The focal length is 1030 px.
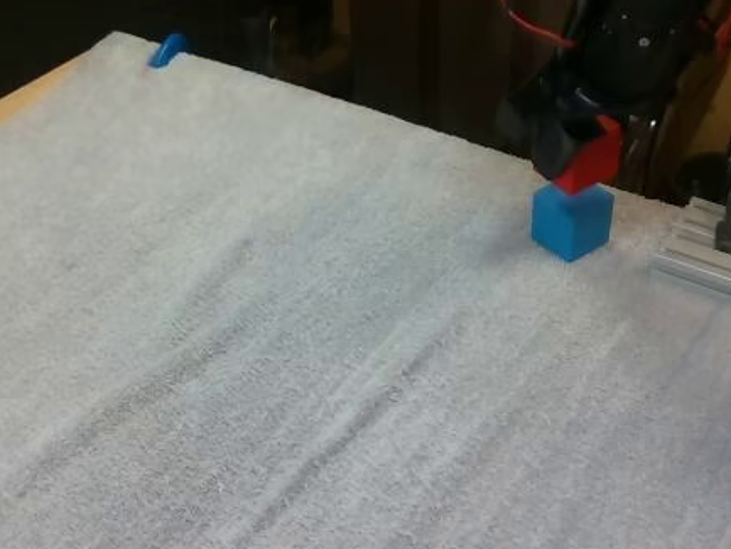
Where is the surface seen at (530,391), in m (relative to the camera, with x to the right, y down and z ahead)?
(0.102, 0.072, 0.631)

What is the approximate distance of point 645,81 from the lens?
595 millimetres

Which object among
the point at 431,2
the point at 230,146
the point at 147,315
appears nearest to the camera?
the point at 147,315

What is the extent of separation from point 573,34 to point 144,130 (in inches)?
16.89

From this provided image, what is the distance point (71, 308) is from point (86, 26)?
2.387 ft

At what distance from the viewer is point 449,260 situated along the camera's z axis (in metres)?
0.739

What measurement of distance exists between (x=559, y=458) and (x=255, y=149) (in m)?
0.406

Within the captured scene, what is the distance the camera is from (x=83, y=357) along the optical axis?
670 mm

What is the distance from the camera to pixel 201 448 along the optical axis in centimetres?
60.4

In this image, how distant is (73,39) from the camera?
4.336 feet

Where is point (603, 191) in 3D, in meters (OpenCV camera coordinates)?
(0.164, -0.057, 0.710)

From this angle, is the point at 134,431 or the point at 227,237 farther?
the point at 227,237

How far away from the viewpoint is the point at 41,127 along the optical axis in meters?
0.912

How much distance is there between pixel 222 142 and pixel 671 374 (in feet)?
1.412

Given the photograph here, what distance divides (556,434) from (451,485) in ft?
0.240

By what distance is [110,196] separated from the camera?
818 mm

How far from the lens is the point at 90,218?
0.795 meters

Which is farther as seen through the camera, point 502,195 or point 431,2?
point 431,2

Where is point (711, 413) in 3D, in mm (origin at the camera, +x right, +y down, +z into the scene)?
(205, 82, 609)

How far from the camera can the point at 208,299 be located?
71.1cm

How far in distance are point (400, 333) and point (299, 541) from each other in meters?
0.175

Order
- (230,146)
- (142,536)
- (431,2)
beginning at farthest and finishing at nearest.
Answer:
(431,2) → (230,146) → (142,536)

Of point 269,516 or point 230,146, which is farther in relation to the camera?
point 230,146
